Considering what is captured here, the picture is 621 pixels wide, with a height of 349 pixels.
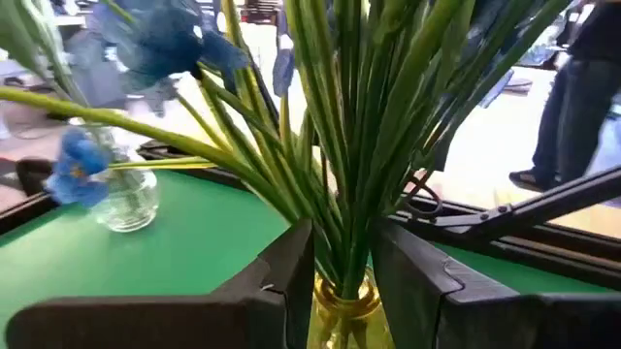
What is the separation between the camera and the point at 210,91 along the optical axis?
0.313 ft

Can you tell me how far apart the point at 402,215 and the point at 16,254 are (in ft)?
1.415

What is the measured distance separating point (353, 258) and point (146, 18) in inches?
3.91

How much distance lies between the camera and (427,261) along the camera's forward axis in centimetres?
7.2

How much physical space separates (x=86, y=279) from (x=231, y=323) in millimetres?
357

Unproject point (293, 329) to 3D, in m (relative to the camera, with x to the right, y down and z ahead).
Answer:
(-0.004, 0.031, 0.065)

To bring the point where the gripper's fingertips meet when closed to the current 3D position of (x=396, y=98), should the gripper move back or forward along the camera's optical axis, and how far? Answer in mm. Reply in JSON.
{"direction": "back", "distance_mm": 20}

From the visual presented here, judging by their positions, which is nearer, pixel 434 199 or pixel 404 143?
pixel 404 143

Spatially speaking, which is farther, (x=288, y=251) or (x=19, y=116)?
(x=19, y=116)

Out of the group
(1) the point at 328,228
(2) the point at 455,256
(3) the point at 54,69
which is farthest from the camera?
(2) the point at 455,256

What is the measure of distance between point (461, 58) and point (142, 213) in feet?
1.232

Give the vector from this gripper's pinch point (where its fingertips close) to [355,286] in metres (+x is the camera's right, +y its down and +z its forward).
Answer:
(0.006, 0.023, 0.011)

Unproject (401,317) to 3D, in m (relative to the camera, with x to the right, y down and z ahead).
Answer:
(0.022, 0.035, 0.079)

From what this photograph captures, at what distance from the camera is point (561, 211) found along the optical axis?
11.85 inches

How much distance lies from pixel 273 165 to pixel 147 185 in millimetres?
317

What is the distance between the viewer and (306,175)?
10.5 cm

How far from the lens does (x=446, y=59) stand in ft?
0.282

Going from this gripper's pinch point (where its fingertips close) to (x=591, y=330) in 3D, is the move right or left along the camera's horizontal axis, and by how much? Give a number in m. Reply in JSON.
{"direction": "right", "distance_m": 0.021}

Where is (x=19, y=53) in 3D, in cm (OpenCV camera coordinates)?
(-25.1, -10.6, 26.6)

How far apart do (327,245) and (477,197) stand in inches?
16.09

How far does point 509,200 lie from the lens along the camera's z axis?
44.5 cm

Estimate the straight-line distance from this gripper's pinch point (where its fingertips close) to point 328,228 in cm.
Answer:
0.6

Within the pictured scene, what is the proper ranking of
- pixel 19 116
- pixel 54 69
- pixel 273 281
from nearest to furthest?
pixel 273 281 → pixel 54 69 → pixel 19 116

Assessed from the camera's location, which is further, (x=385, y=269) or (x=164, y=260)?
(x=164, y=260)

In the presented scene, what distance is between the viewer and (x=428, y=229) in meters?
0.370

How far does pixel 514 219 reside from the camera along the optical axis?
1.059ft

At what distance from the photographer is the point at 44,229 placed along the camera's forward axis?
0.371 m
